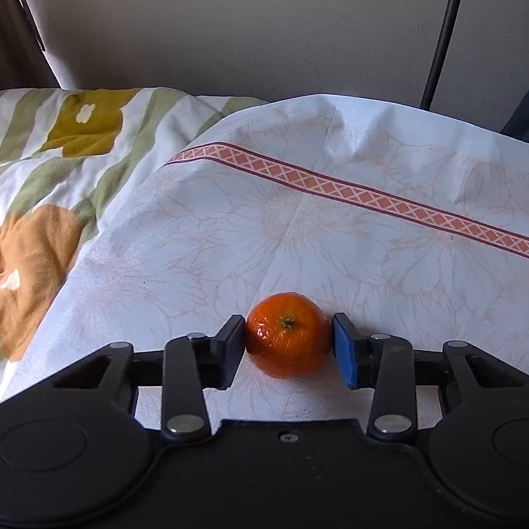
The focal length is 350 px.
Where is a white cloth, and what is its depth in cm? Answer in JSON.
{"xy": [424, 225], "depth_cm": 20.6}
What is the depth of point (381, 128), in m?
0.223
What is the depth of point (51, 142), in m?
0.594
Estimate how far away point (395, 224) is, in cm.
20.7
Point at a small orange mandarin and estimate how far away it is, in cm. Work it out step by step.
Position in the image: (288, 332)
Opposite edges: (280, 293), (295, 376)
Apparent size = sqrt((295 - 280)**2 + (376 - 293)**2) = 84 px
Physical size ~ 3.7 cm
Depth = focal length * physical size / apparent size = 350 * 3.7 / 84 = 15.4 cm
